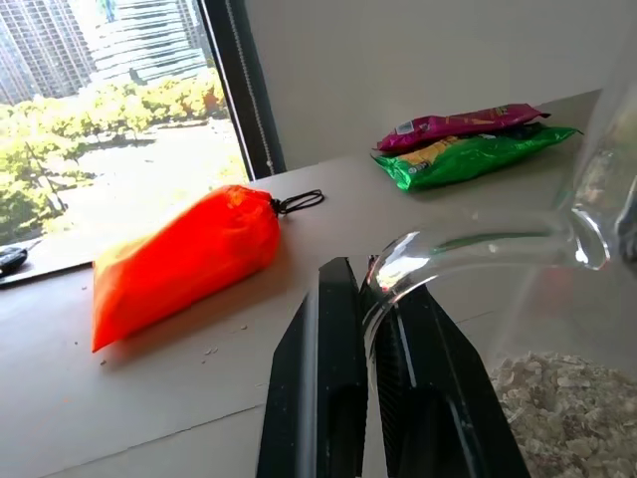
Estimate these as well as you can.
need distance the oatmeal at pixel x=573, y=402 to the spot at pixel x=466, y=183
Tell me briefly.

30.2 cm

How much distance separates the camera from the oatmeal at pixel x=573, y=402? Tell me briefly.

15.4 cm or so.

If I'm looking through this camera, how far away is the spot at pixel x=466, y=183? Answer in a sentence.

The spot at pixel x=466, y=183 sits about 42.2 cm away.

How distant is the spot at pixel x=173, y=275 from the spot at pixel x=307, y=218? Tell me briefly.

Straight line: 15.9 cm.

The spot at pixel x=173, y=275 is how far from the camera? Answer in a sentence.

The spot at pixel x=173, y=275 sits about 29.3 cm away.

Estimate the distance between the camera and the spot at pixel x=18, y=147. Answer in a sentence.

Its depth is about 110.3 cm.

